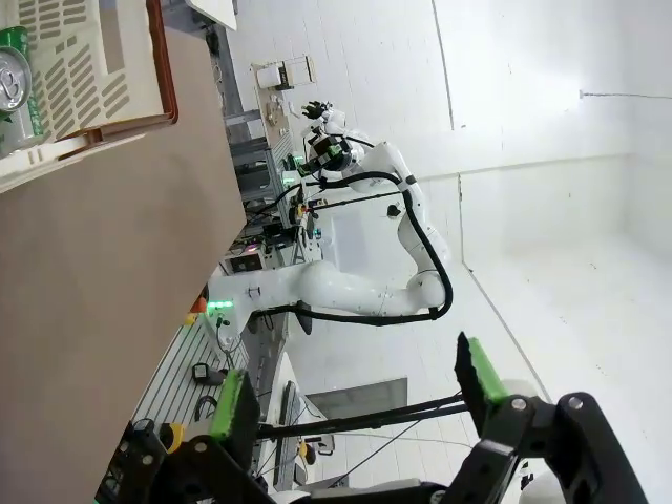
- the depth at the spot at pixel (77, 291) in centimetres? Digits only.
= 40.1
- the depth at the spot at pixel (192, 182) in centimetres? Digits only.
= 81.6
- the depth at the spot at pixel (92, 305) in centimetres? Digits only.
= 42.8
- the depth at the spot at pixel (479, 210) in centimetres? Digits only.
= 458.9
- the depth at the spot at pixel (179, 234) in centimetres? Digits only.
= 71.8
- the depth at the spot at pixel (590, 165) in centimetres? Digits only.
= 404.0
- Taking depth into account, what's the distance between the spot at pixel (631, 141) and the spot at pixel (590, 165) in centimetres? Digits only.
= 74.9
